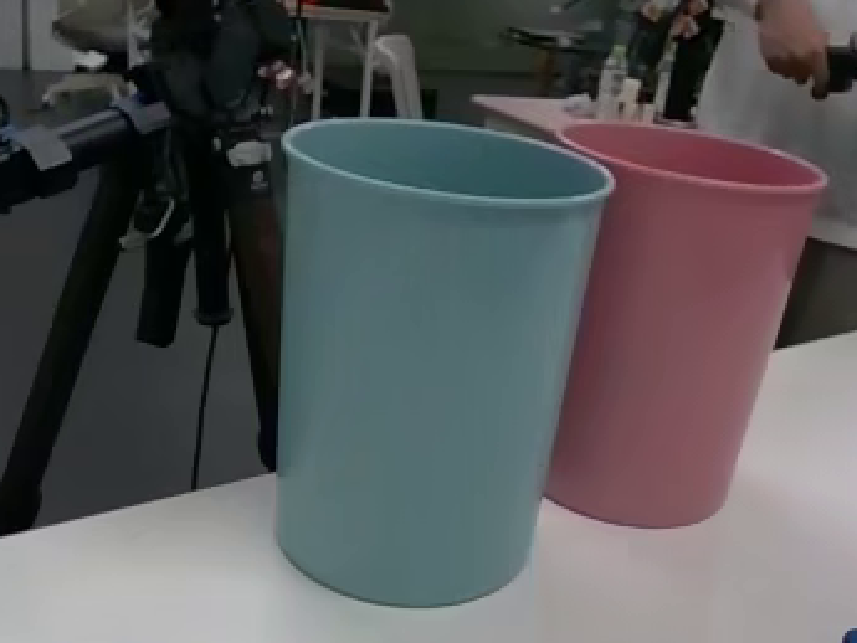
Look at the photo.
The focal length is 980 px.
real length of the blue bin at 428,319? Approx. 0.252 m
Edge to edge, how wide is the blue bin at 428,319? Approx. 0.134 m
